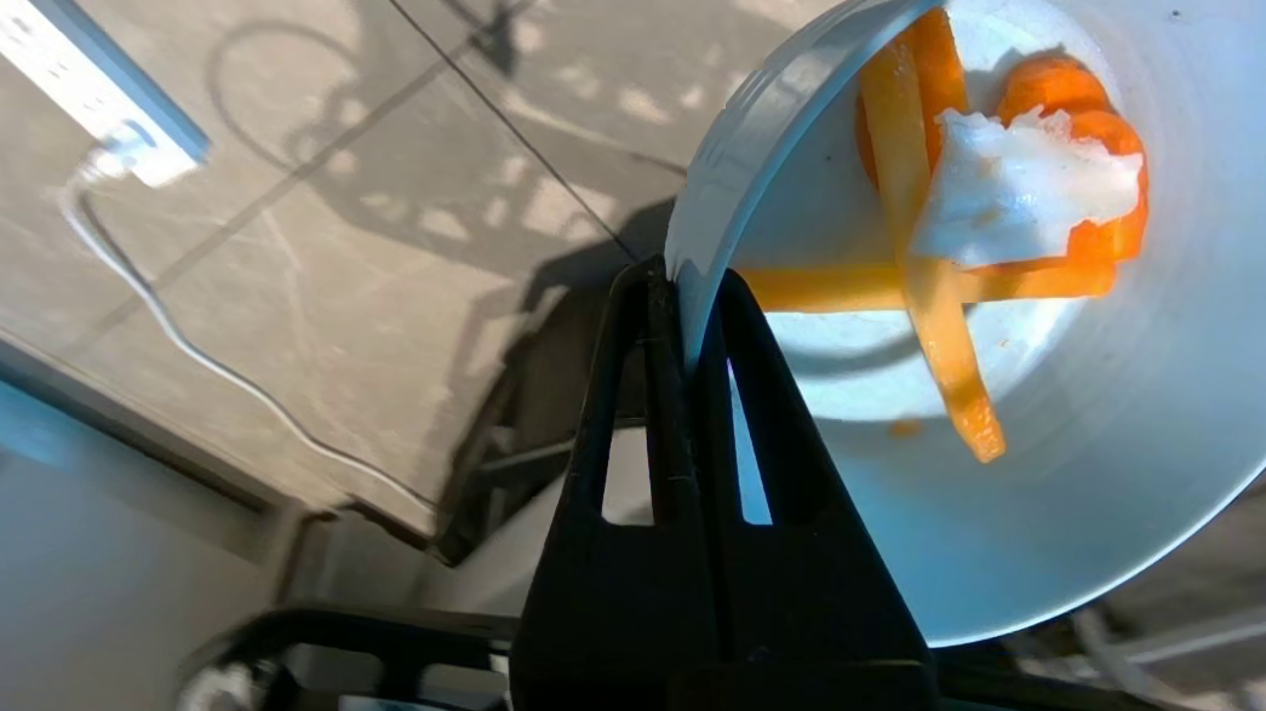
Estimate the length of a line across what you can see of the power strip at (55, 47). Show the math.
Actual size ~ 6.3 cm
Edges: (28, 77), (86, 15)
Size in the image = sqrt((86 - 28)**2 + (77 - 15)**2) = 85 px
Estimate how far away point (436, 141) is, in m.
0.642
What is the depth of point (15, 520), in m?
0.777
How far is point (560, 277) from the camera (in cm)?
74.7
